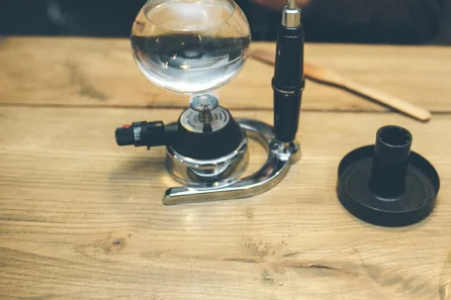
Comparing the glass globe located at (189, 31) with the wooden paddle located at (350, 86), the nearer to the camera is the glass globe.
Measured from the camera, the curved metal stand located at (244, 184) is 85.8cm away.
